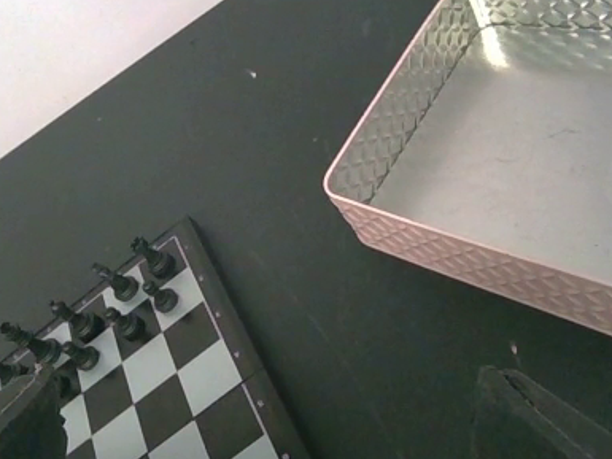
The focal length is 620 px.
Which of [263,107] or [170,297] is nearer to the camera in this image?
[170,297]

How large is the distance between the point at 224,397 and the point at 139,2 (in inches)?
17.71

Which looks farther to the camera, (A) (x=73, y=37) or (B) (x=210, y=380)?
(A) (x=73, y=37)

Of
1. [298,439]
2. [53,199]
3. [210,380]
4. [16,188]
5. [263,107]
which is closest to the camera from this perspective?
[298,439]

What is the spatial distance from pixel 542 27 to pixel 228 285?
0.25m

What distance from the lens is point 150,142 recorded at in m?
0.52

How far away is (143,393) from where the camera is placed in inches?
13.89

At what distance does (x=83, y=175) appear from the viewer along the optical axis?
54.2 cm

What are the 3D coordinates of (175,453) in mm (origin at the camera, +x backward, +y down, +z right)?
(-322, 115, -68)

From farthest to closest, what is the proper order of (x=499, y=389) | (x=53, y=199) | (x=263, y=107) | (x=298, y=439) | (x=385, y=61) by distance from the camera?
(x=53, y=199)
(x=263, y=107)
(x=385, y=61)
(x=298, y=439)
(x=499, y=389)

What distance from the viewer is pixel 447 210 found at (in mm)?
346

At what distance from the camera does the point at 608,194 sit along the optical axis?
30.9 cm

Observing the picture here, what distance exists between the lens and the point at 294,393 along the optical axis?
0.33 m

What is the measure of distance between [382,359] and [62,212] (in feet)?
1.10

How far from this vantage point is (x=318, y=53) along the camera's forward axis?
480 millimetres

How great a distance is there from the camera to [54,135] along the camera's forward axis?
0.61 metres

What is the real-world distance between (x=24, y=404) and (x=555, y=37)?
37.4 centimetres

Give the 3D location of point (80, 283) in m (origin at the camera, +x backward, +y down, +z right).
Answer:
(-0.460, 0.041, -0.171)

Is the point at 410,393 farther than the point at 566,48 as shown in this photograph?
No

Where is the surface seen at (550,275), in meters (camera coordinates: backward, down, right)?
(-0.258, 0.018, 0.097)

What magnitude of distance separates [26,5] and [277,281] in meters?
0.42

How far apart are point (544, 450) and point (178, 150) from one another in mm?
448

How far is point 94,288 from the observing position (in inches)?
16.66
